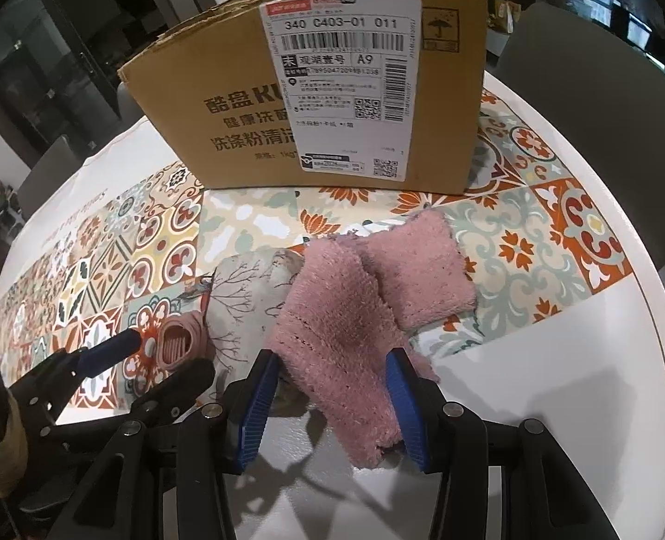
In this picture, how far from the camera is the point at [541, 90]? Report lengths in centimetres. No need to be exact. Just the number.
24

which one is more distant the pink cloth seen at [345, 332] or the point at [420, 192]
point at [420, 192]

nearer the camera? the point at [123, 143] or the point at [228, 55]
point at [228, 55]

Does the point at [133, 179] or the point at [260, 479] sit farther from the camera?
point at [133, 179]

